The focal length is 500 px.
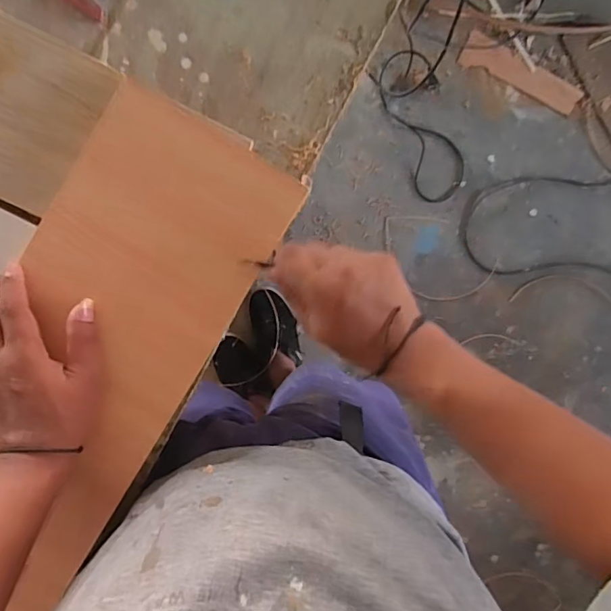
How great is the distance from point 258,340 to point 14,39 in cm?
87.8

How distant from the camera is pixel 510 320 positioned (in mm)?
1301

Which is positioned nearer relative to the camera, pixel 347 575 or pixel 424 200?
pixel 347 575

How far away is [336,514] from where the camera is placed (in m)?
0.335

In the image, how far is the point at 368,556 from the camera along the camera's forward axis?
0.318 metres

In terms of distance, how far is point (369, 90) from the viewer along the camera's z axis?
4.012 ft

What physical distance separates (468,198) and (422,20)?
0.436 metres

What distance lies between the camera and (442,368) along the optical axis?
0.357m

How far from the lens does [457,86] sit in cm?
122.1

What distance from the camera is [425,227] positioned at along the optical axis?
126.9 cm

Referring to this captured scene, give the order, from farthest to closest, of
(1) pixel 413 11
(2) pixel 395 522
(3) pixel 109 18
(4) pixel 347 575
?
(1) pixel 413 11
(3) pixel 109 18
(2) pixel 395 522
(4) pixel 347 575

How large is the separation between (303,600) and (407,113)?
1168mm

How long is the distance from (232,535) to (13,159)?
0.337 meters

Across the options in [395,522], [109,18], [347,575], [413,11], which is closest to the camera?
[347,575]

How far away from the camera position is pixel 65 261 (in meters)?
0.392

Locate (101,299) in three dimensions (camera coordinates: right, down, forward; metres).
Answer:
(-0.160, -0.005, 0.395)

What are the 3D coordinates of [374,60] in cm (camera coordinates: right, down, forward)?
(16.9, -59.6, 122.6)

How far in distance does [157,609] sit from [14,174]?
0.344 m

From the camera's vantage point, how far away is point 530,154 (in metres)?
1.292

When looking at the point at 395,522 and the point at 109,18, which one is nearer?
the point at 395,522

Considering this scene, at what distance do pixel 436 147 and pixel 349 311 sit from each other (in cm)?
101.3

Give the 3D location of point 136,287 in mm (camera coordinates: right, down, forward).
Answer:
(-133, -14, 397)
